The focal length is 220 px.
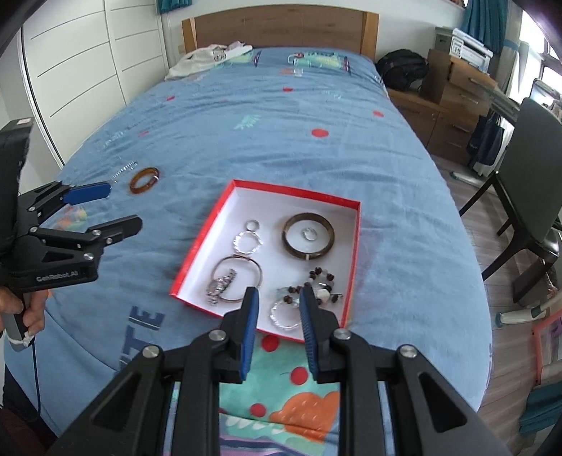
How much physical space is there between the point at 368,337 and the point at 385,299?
0.056 metres

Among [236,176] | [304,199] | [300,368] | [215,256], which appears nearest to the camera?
[300,368]

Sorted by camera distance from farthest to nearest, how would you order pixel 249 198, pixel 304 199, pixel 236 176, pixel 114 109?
pixel 114 109, pixel 236 176, pixel 249 198, pixel 304 199

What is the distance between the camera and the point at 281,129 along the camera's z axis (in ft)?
1.725

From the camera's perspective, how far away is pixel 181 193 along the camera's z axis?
0.376 metres

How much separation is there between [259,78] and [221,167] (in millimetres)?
741

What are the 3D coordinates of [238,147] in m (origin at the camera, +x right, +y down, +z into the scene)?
(-0.095, -0.181, 0.468)

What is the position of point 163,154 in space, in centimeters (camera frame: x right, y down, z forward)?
(-28.8, -18.4, 47.0)

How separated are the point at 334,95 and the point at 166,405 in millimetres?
913

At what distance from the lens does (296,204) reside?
13.63 inches

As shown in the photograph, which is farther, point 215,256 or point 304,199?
point 304,199

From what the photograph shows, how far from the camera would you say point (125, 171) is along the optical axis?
0.447 meters

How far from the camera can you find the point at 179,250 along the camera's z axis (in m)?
0.304

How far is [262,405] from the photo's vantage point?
0.185 m

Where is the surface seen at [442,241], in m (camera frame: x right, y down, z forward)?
(0.274, 0.021, 0.304)

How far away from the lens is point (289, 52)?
1.079 m

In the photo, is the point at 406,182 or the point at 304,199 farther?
the point at 406,182

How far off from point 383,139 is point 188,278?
550mm

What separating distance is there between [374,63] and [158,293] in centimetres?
183.4

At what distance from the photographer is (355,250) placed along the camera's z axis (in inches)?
10.47

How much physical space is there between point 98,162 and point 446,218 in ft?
3.049

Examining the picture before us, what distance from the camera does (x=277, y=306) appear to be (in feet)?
0.852

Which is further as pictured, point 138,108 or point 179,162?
point 138,108
